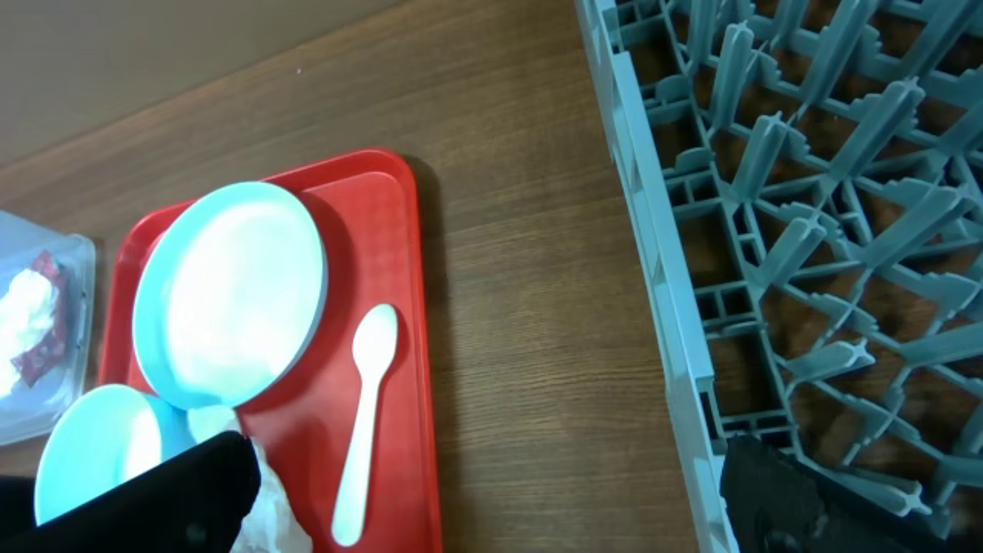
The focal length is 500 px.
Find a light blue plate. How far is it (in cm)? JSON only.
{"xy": [234, 281], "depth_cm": 40.7}
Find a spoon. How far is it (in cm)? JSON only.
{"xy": [374, 344], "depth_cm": 34.5}
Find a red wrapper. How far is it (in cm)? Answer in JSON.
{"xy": [36, 361], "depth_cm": 41.5}
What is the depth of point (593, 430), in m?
0.294
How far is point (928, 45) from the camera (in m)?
0.259
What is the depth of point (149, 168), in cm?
48.8
